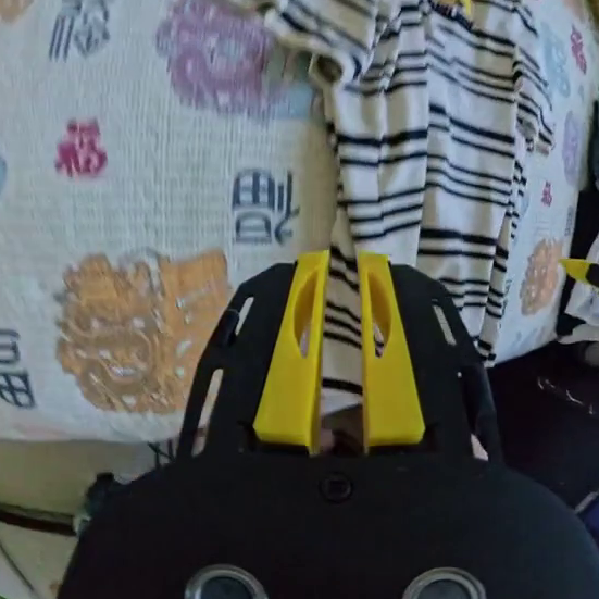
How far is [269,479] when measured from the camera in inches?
2.18

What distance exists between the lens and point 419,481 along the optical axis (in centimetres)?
5.1

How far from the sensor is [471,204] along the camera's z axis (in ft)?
1.18

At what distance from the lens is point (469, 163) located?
354mm

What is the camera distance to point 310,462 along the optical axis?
0.06 meters

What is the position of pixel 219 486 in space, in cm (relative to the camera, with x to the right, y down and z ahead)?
(-1.7, 3.7, 5.5)

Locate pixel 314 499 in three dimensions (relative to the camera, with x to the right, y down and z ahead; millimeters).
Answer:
(2, 38, 51)

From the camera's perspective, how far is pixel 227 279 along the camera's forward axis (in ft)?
1.06

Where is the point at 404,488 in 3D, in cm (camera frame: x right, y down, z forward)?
(1.8, 3.7, 5.0)

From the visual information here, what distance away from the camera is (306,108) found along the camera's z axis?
10.90 inches

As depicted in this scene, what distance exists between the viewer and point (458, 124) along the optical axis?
333mm

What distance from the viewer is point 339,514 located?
4.8 centimetres
